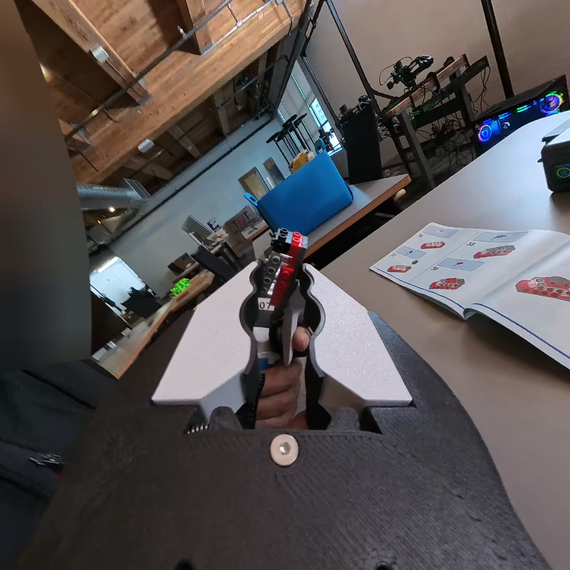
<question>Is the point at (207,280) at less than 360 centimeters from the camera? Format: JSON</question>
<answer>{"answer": true}</answer>
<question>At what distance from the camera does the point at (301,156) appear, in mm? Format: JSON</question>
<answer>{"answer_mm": 1155}</answer>
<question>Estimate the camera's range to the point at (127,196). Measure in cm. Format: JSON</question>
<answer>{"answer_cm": 467.3}</answer>
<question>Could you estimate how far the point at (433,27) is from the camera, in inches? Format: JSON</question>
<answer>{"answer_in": 95.5}</answer>
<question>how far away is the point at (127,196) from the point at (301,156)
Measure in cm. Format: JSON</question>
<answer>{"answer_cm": 485.6}</answer>
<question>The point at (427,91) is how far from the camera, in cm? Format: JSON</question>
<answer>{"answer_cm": 213.7}</answer>
